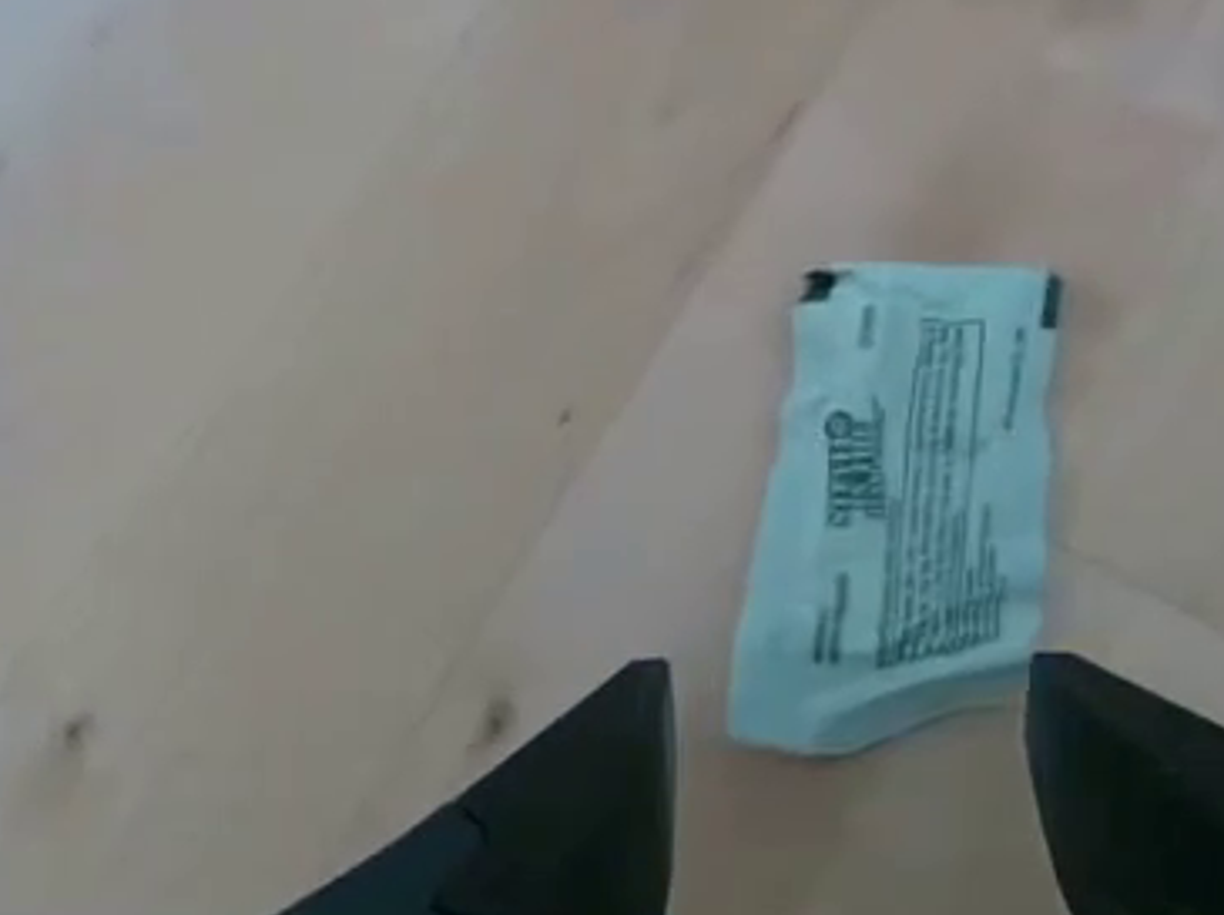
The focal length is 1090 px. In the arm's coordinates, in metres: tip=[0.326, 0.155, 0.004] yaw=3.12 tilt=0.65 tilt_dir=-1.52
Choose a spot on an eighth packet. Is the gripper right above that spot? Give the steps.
Eighth packet: pixel (900, 504)
Going straight down, the gripper lands at: (843, 692)
Error right in the image ~ 0.007 m
Error up in the image ~ 0.019 m
Image right, in the arm's axes = (cos(yaw), sin(yaw)) = (cos(3.12), sin(3.12)) = (-1.000, 0.022)
Image up, in the arm's axes = (-sin(yaw), cos(yaw)) = (-0.022, -1.000)
Move = error right * image right + error up * image up = 0.007 * (-1.000, 0.022) + 0.019 * (-0.022, -1.000) = (-0.007, -0.019) m
Goal = tip + move = (0.326, 0.155) + (-0.007, -0.019) = (0.319, 0.136) m
Distance to move = sqrt((-0.007)**2 + (-0.019)**2) = 0.02025 m
Lined up (within 0.02 m)? 0.02025 >= 0.02, so no
